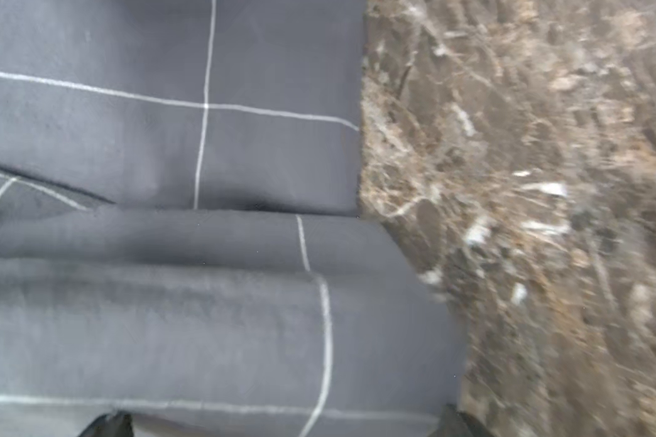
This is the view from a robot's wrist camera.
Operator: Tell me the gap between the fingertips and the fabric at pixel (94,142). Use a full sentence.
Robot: The fabric at pixel (94,142) sits 9.8 centimetres from the gripper's fingertips.
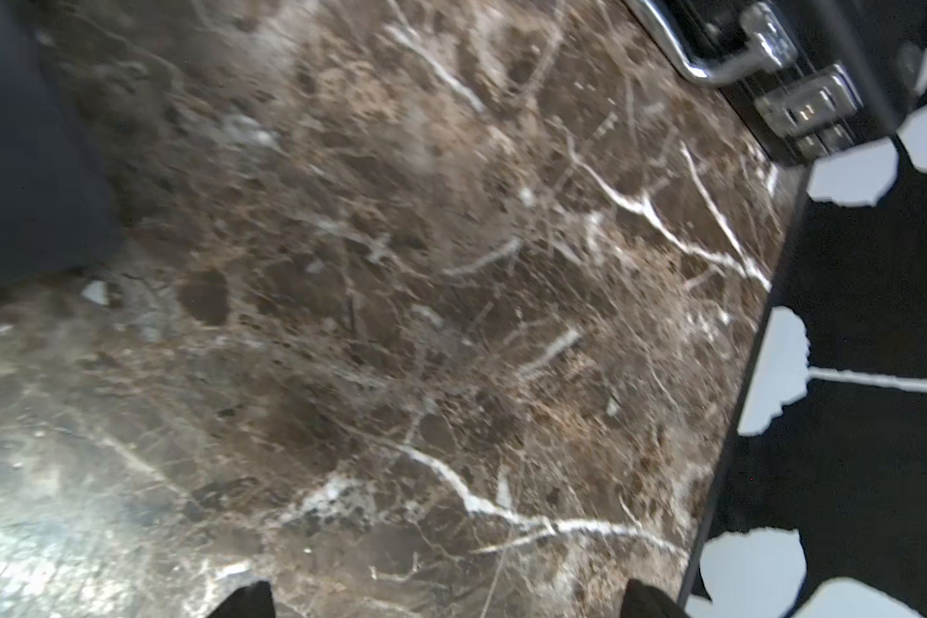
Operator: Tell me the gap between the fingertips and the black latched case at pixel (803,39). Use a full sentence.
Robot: The black latched case at pixel (803,39) sits 29.6 centimetres from the gripper's fingertips.
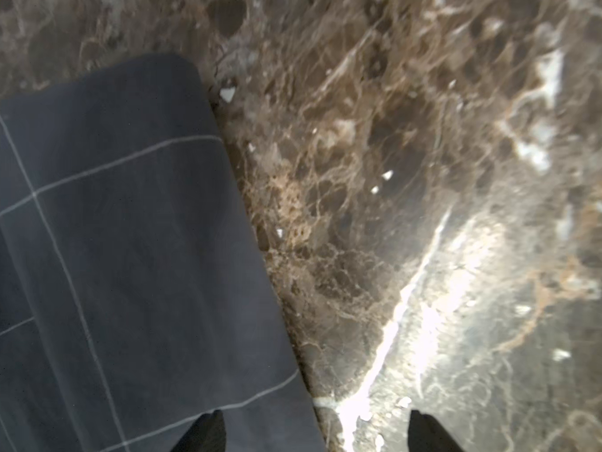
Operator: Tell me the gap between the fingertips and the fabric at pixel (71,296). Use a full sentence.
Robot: The fabric at pixel (71,296) sits 12.8 centimetres from the gripper's fingertips.
